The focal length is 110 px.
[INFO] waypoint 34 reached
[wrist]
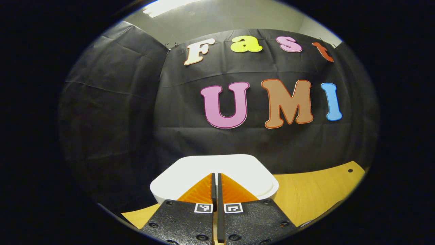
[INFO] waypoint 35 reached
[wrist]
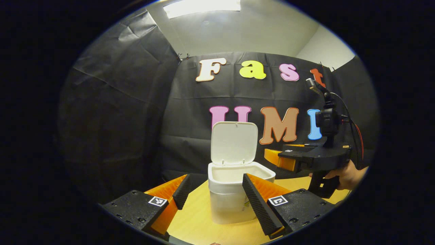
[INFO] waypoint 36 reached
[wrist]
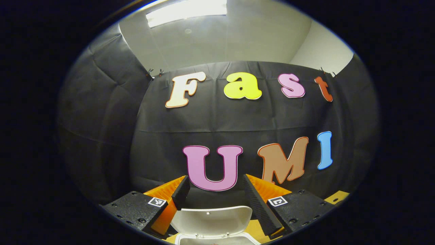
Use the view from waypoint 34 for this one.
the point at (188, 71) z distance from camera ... 717 millimeters
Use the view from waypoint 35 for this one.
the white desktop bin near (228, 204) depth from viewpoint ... 237 millimeters
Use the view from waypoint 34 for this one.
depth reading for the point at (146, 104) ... 632 millimeters
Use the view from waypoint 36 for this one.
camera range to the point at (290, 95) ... 543 millimeters
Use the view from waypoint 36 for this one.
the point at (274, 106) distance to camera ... 548 millimeters
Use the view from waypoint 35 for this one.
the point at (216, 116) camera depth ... 824 millimeters
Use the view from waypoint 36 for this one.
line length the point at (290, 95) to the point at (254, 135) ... 387 millimeters
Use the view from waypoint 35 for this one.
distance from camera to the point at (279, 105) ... 723 millimeters
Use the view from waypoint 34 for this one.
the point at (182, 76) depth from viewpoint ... 733 millimeters
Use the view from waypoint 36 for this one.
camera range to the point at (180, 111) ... 616 millimeters
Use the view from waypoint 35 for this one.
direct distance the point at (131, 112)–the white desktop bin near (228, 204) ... 634 millimeters
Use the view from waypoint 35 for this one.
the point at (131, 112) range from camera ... 439 millimeters
